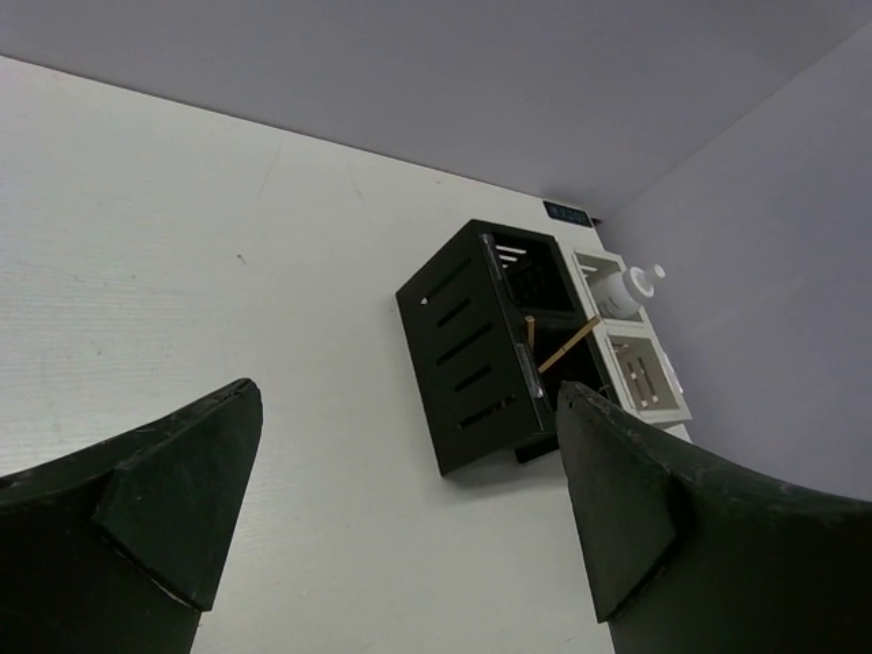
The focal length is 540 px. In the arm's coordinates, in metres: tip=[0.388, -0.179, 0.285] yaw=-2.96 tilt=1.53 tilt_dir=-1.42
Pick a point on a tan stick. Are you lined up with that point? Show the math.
Tan stick: at (592, 323)
Where the gripper would land if lowered vertically: (173, 570)
Offset right in the picture ≈ 0.256 m
Offset up in the picture ≈ 0.206 m
Picture right, in the arm's axes = (cos(yaw), sin(yaw)) = (cos(-2.96), sin(-2.96)) = (-0.984, -0.181)
Picture up, in the arm's axes = (-sin(yaw), cos(yaw)) = (0.181, -0.984)
Move = offset right * picture right + offset up * picture up = 0.256 * (-0.984, -0.181) + 0.206 * (0.181, -0.984) = (-0.215, -0.249) m
New position = tip + move = (0.388, -0.179) + (-0.215, -0.249) = (0.173, -0.428) m
Length of the move = sqrt((-0.215)^2 + (-0.249)^2) = 0.329 m
Lined up (within 0.02 m)? 0.329 >= 0.02, so no
